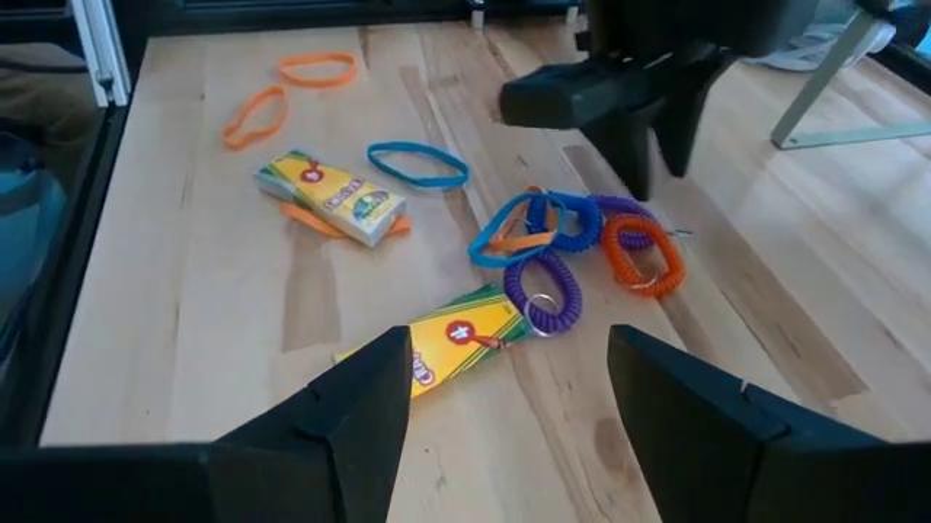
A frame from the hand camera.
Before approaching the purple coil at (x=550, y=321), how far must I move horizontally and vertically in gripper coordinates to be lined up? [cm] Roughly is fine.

3 cm right / 7 cm down

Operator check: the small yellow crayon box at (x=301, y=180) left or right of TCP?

left

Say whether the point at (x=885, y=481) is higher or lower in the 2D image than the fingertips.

lower

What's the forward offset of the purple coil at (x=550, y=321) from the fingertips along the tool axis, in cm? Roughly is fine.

13 cm

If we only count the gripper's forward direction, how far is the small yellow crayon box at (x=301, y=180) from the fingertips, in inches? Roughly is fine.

8 in

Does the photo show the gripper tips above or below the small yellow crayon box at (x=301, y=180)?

below

